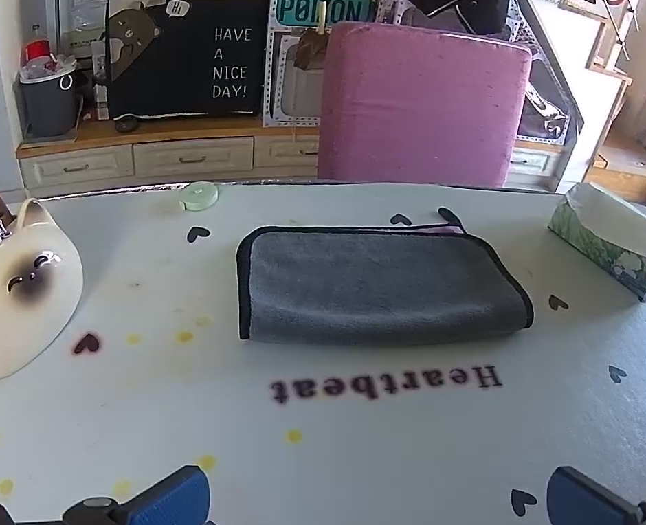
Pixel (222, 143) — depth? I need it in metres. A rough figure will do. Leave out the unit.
2.0
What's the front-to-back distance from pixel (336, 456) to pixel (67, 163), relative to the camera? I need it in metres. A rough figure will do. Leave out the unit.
1.5
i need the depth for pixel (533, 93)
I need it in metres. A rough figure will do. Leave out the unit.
2.0
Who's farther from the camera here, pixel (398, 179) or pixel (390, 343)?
pixel (398, 179)
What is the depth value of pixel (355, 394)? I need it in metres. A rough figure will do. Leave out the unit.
0.4
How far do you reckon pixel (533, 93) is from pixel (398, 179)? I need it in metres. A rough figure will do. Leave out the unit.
0.8
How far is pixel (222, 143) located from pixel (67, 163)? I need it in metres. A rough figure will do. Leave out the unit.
0.6
